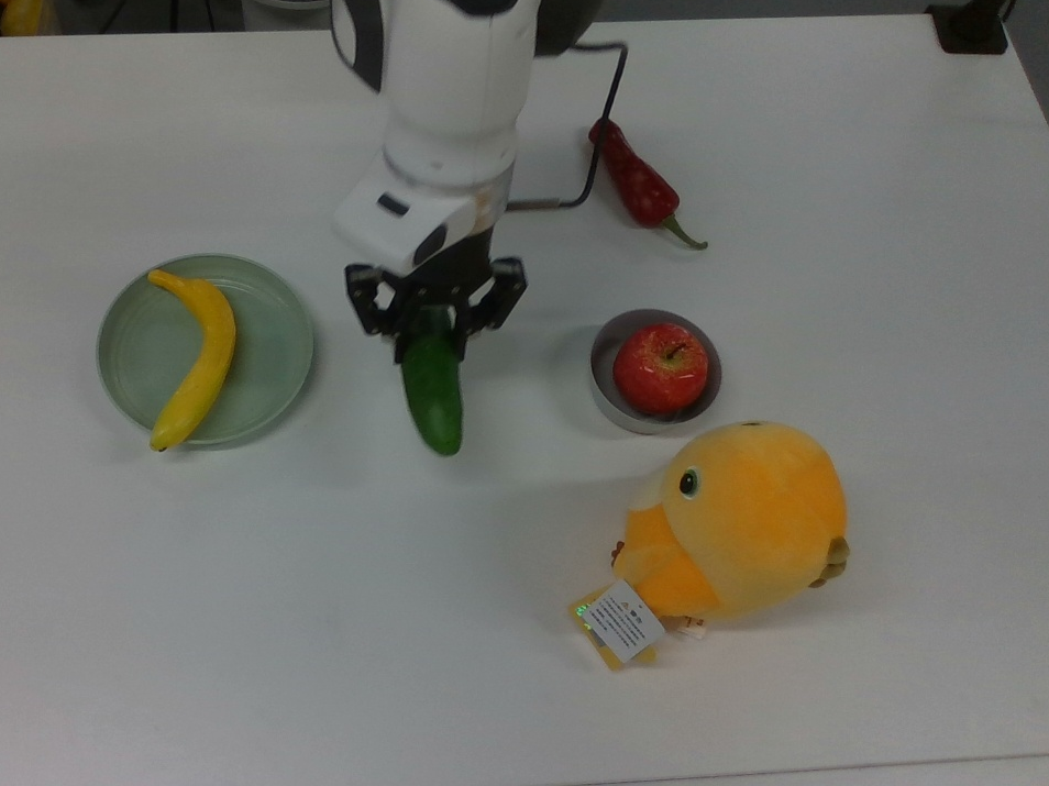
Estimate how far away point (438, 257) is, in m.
0.68
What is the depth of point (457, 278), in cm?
69.6
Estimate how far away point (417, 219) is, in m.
0.62
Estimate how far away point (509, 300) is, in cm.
75.8
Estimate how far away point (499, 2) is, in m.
0.53
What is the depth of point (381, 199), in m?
0.63
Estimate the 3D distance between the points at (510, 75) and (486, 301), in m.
0.26
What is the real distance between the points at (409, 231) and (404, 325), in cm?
16.6
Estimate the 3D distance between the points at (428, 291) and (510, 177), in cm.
12.3
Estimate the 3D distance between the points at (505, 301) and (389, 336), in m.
0.10
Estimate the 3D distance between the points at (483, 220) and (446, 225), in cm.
3.4
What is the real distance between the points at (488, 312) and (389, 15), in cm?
27.1
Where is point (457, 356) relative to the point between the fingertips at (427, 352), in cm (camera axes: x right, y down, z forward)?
2.5, 0.4, -1.1
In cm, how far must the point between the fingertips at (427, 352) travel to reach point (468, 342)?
3.9
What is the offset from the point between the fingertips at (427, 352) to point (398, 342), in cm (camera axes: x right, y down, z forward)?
-2.5, -0.7, -3.1
